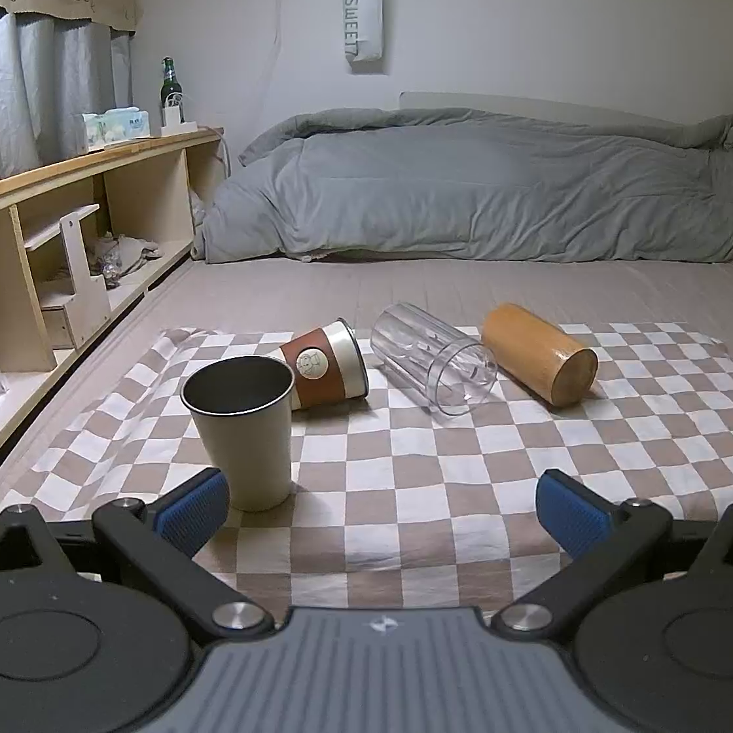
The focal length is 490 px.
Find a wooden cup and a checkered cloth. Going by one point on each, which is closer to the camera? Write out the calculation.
Wooden cup: at (541, 356), depth: about 46.9 cm
Checkered cloth: at (410, 506), depth: about 36.8 cm
Comparison: 36.8 < 46.9
Closer to the camera: checkered cloth
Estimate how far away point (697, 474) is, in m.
0.371
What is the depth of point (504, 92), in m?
1.353
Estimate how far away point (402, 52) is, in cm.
128.6
